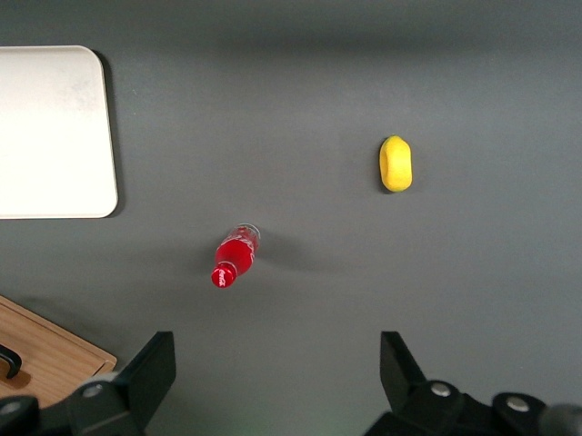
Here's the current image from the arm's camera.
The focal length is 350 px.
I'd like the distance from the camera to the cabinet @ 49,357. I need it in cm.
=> approximately 57.1 centimetres
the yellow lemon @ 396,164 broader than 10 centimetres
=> no
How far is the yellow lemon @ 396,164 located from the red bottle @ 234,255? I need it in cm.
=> approximately 27.5 centimetres
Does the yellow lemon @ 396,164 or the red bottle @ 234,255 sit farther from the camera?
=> the yellow lemon
